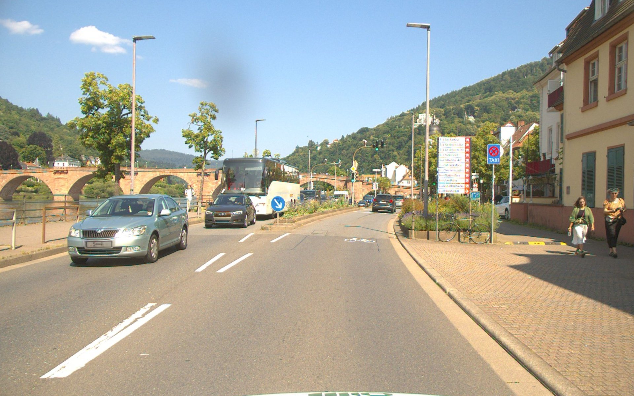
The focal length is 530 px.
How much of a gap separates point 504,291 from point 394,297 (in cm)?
174

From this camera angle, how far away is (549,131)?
1672 inches

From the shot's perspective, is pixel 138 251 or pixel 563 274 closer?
pixel 563 274

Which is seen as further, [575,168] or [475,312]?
[575,168]

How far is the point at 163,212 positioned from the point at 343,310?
6.75 m

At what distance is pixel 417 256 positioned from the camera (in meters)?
12.6

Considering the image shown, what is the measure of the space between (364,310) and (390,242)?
10060mm

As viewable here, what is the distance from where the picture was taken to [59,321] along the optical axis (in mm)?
6453

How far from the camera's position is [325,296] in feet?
26.1

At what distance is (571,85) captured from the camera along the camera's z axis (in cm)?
2242

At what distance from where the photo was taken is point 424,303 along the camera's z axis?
7.49 m

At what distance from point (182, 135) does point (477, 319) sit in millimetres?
32265

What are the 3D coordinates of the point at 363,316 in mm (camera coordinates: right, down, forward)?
(513, 1453, 6650)

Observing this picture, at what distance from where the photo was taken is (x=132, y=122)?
78.7 ft

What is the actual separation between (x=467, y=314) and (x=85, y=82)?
2166cm

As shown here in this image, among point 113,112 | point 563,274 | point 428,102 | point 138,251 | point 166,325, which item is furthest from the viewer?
point 113,112

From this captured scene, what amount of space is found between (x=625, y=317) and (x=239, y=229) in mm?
16105

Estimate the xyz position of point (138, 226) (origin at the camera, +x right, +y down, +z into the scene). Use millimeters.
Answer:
(-3898, 643, 11312)

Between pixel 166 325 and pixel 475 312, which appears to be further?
pixel 475 312

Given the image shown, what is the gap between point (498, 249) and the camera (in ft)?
49.3

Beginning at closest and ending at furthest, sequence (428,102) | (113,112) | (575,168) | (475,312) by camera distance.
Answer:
(475,312) → (428,102) → (575,168) → (113,112)

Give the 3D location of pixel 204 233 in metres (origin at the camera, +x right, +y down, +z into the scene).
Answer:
(-4.32, 1.34, 19.53)

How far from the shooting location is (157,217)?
40.7 ft
